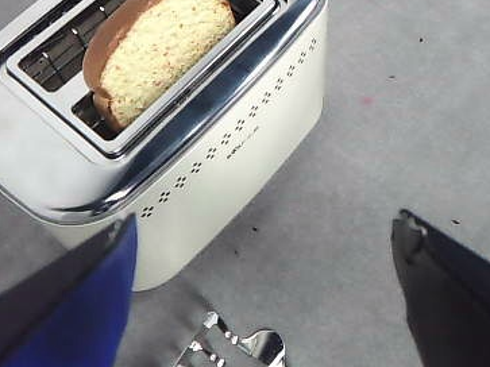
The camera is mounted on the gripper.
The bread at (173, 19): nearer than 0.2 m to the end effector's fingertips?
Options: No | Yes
No

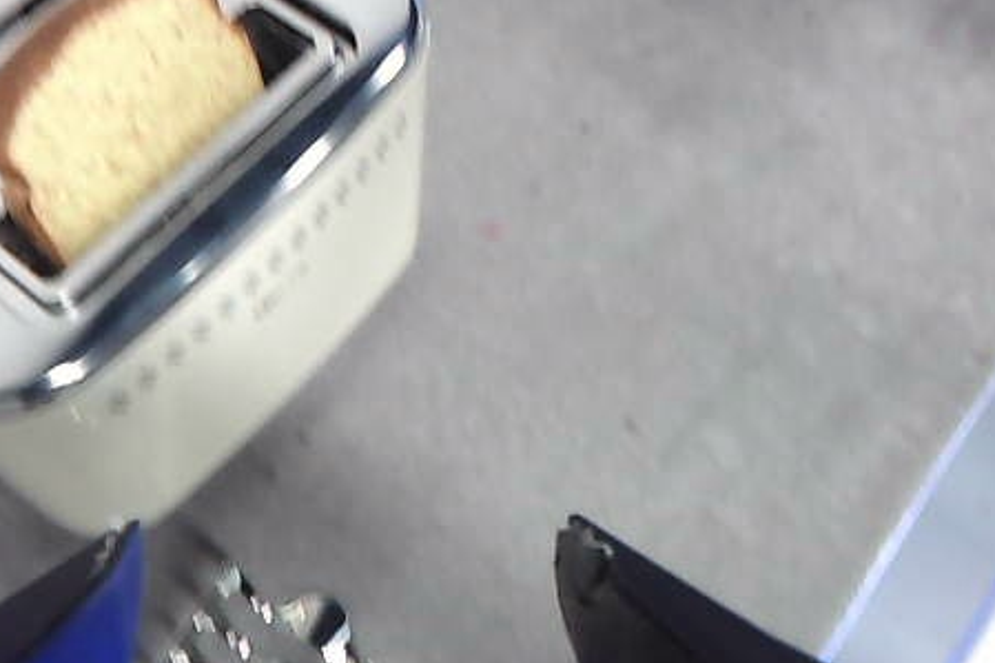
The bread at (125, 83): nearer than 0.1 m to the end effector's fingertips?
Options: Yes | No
No

